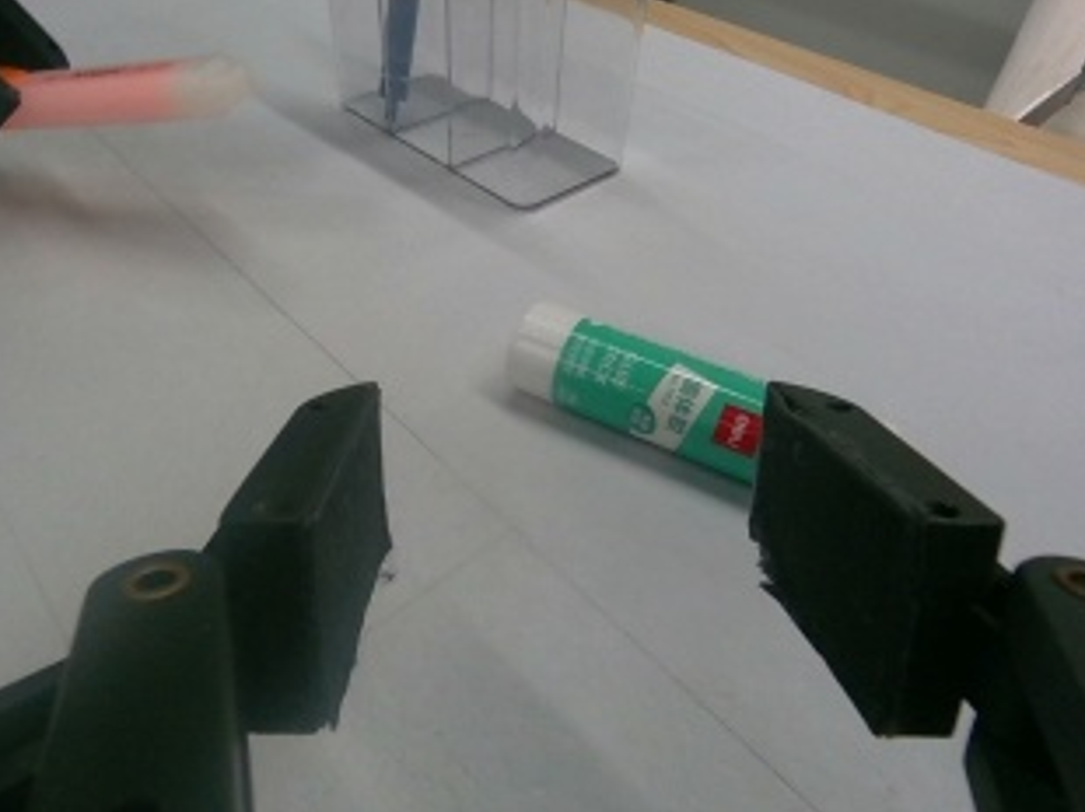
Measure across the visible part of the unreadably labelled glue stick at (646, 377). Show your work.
Physical size ~ 2.4 cm
Edges: (624, 433), (659, 345)
Apparent size = sqrt((659 - 624)**2 + (433 - 345)**2) = 95 px
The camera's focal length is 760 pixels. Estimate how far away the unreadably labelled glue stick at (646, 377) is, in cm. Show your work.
Distance = focal length * physical size / apparent size = 760 * 2.4 / 95 = 19.2 cm
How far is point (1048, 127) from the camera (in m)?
1.828
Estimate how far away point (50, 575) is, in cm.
17.1
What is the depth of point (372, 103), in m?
0.328
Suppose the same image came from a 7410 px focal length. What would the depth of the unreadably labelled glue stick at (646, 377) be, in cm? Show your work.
Distance = focal length * physical size / apparent size = 7410 * 2.4 / 95 = 187.2 cm
